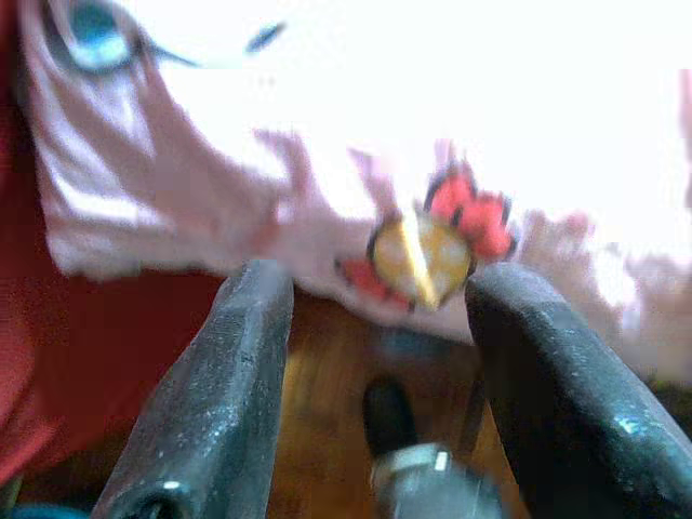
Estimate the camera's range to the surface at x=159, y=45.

roughly 24.4 cm

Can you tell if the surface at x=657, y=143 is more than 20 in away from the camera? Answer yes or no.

no

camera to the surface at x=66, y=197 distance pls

roughly 26.6 cm

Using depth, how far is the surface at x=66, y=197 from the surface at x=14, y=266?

roughly 10.4 cm

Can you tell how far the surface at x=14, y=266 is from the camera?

roughly 32.3 cm

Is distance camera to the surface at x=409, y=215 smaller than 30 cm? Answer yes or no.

yes

